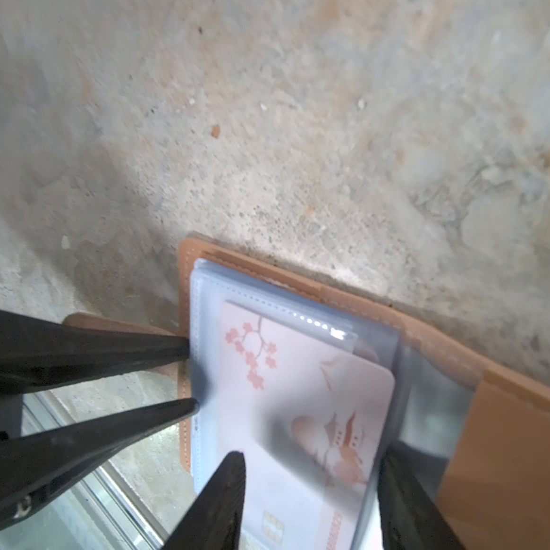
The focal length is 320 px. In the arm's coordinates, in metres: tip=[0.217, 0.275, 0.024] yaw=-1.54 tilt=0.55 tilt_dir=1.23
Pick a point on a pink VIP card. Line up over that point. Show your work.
Pink VIP card: at (291, 375)
Where the gripper would land: (320, 450)
Offset right in the image ≈ -0.011 m
Offset up in the image ≈ 0.021 m
Image right, in the arm's axes = (cos(yaw), sin(yaw)) = (cos(-1.54), sin(-1.54)) = (0.031, -1.000)
Image up, in the arm's axes = (-sin(yaw), cos(yaw)) = (1.000, 0.031)
Move = offset right × image right + offset up × image up = -0.011 × (0.031, -1.000) + 0.021 × (1.000, 0.031) = (0.021, 0.012) m
New position = tip + move = (0.217, 0.275) + (0.021, 0.012) = (0.238, 0.287) m
Length of the move = √(0.021² + 0.012²) = 0.024 m
Lined up before the move (within 0.02 m)? 0.024 ≥ 0.02, so no
